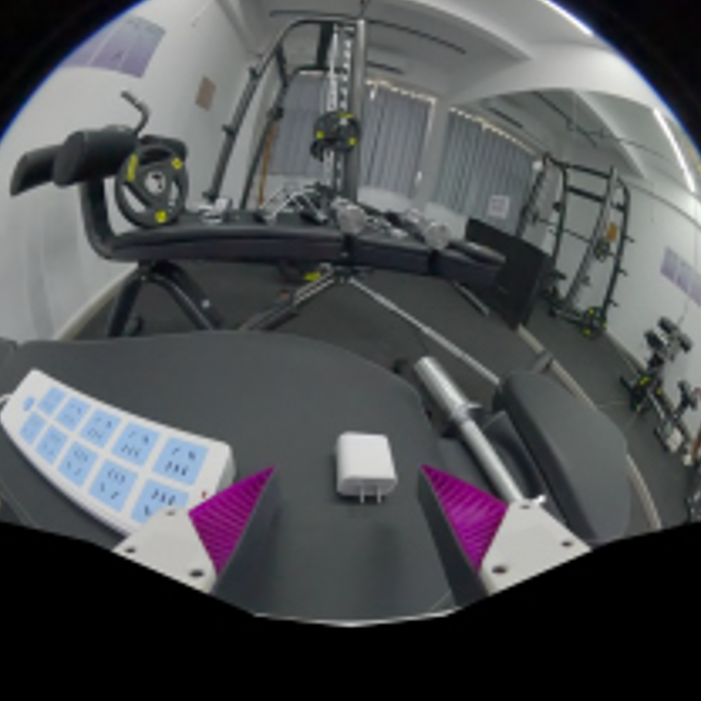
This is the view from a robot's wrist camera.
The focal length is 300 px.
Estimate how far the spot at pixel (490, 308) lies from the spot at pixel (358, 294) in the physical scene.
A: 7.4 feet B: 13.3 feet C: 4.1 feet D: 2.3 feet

C

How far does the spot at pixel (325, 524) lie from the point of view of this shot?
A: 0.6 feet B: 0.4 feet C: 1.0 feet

A

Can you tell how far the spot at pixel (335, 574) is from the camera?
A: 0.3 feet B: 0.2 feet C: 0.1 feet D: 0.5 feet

D

